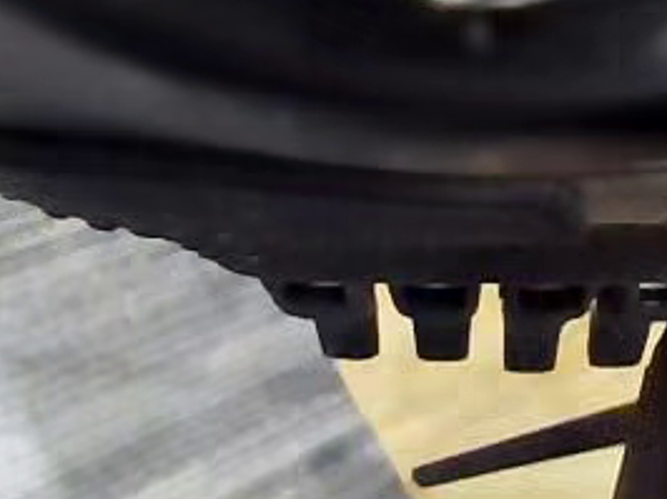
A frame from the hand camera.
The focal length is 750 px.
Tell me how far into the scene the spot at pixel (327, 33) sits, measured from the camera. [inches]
about 1.9 in
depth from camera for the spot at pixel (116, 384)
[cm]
about 64.3 cm
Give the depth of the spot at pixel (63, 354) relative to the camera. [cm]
about 64.2 cm
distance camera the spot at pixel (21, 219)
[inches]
about 26.2 in
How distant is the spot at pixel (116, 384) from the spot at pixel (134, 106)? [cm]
about 62.0 cm
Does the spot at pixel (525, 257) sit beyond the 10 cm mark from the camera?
no
